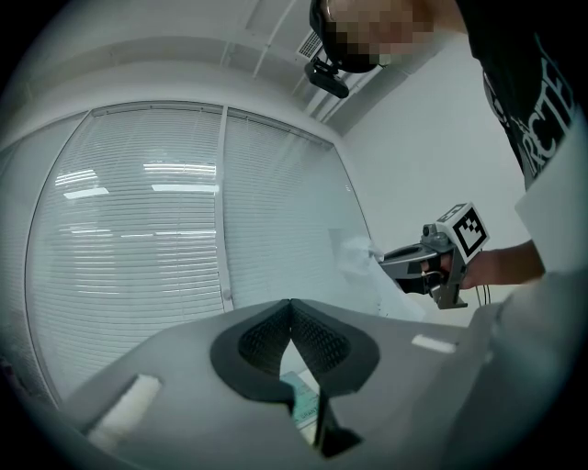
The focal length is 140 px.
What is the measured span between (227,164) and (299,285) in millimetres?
721

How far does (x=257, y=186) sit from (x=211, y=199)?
0.247 m

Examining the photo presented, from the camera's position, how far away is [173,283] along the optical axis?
38.0 cm

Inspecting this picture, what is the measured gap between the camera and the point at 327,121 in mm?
1484

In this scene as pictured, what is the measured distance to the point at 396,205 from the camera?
101.3cm

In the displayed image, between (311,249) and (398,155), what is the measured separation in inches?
46.58

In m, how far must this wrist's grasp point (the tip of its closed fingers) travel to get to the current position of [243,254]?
0.500

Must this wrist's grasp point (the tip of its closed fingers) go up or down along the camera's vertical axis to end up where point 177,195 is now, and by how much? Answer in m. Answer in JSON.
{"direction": "up", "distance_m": 0.220}

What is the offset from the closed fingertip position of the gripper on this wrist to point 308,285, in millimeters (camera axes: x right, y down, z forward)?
(65, 199, 558)

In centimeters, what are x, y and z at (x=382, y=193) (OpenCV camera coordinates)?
(81.5, -38.1, 111.6)

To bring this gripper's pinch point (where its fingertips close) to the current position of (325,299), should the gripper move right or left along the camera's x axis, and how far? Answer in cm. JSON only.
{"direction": "right", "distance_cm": 16.3}

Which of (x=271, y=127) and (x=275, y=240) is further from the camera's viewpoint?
(x=271, y=127)

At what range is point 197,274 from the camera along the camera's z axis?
0.437 meters

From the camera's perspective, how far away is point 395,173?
1011mm

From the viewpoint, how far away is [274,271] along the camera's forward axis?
0.605 meters

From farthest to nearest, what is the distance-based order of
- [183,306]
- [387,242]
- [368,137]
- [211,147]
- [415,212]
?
1. [368,137]
2. [387,242]
3. [415,212]
4. [211,147]
5. [183,306]

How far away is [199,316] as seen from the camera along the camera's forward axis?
0.393 meters

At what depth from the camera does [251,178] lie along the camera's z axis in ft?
2.265

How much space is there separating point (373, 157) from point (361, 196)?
452mm

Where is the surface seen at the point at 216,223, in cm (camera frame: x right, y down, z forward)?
(-31.6, -4.6, 52.4)

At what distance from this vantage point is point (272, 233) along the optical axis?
25.85 inches

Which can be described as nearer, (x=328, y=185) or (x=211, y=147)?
(x=211, y=147)

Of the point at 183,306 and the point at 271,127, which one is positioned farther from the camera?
the point at 271,127

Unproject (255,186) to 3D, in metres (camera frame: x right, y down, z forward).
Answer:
(-0.197, -0.251, 0.688)

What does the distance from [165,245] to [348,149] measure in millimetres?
1843

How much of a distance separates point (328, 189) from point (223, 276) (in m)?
0.899

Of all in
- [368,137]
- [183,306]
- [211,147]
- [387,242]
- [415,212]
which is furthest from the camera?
[368,137]
